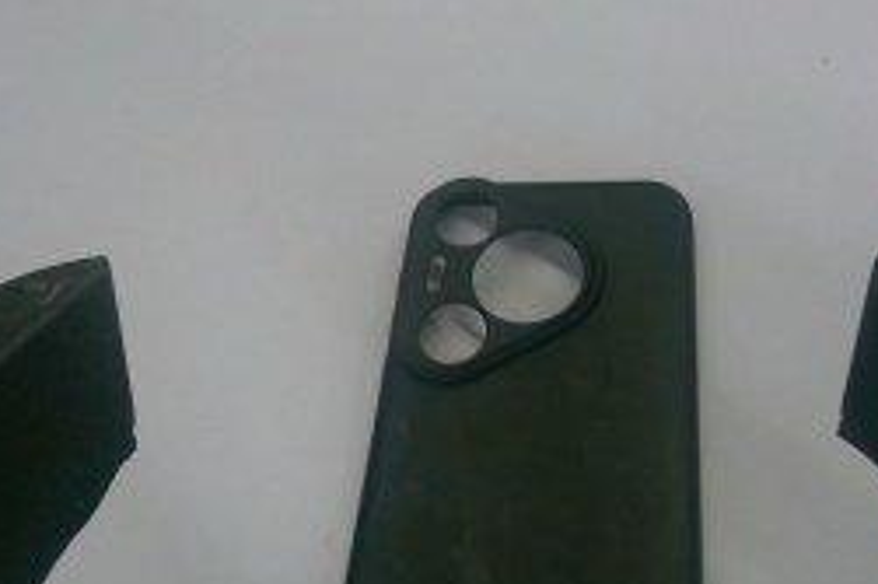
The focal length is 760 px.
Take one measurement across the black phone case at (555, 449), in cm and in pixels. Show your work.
Real size ≈ 7.6 cm
Edge pixels: (372, 449), (697, 449)
Size in the image = 697 − 372 = 325 px
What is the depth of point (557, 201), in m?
0.211
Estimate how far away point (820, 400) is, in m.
0.180
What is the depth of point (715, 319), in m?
0.196
